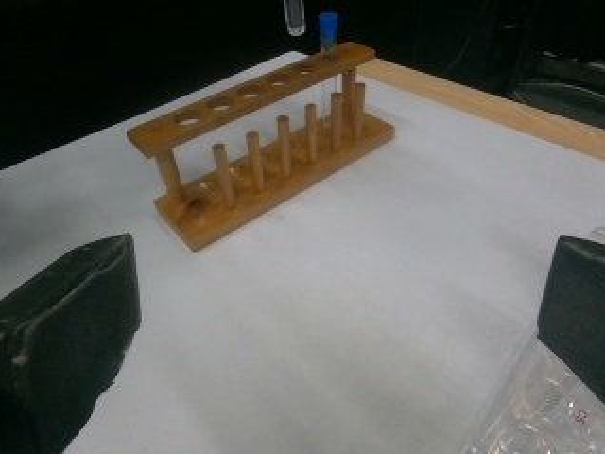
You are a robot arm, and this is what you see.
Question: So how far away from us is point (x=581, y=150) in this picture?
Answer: Roughly 43.5 centimetres

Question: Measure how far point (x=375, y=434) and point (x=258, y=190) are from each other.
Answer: Roughly 20.8 centimetres

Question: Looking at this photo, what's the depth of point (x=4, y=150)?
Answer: Roughly 61.2 centimetres

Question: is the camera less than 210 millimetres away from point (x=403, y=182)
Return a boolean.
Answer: False

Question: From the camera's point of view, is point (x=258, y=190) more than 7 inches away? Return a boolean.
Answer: True

